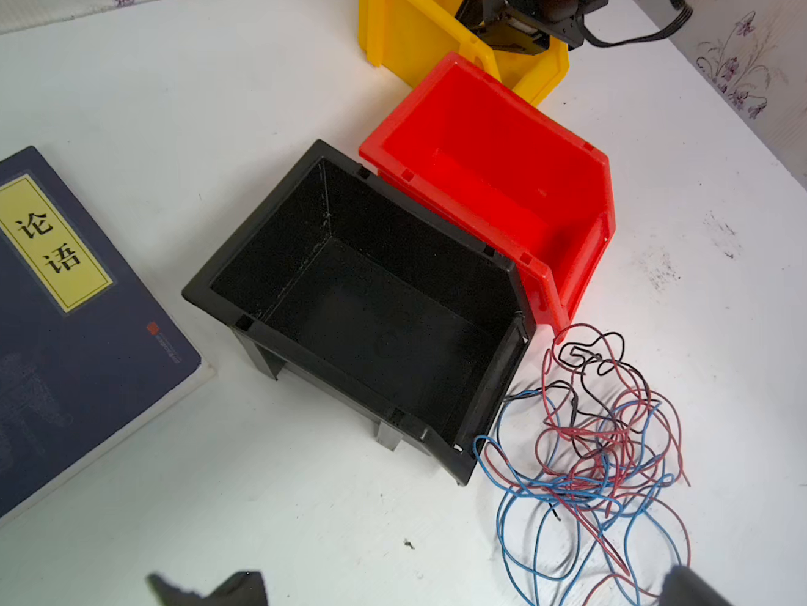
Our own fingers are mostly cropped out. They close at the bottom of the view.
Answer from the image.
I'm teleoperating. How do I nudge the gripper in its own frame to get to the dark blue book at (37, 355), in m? Left: 0.247 m, down: 0.020 m, forward: 0.150 m.
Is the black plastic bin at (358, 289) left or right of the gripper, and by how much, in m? Left: 0.078 m.
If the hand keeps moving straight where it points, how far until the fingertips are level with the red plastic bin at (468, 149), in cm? 32.0 cm.
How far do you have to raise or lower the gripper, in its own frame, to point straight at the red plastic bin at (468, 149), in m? Up: 0.075 m.
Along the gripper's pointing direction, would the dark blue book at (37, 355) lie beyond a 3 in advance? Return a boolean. True
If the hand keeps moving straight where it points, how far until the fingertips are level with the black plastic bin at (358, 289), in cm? 23.1 cm.
